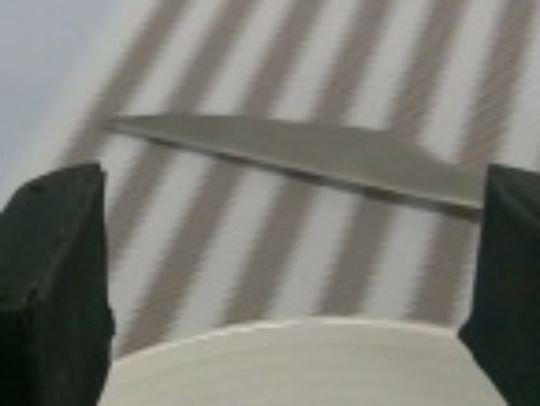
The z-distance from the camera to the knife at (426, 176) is 0.23m.
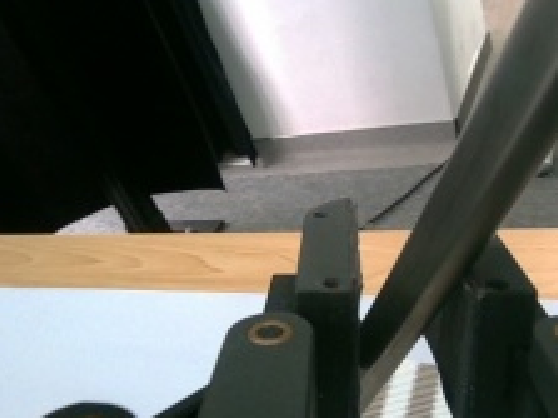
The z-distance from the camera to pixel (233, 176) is 2.10m.
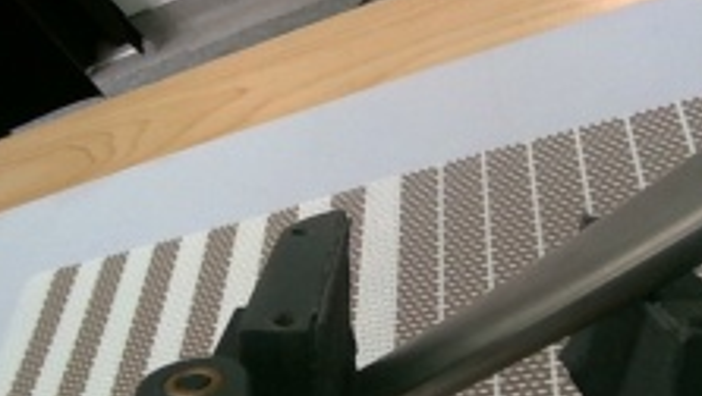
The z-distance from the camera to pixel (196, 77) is 0.34m.
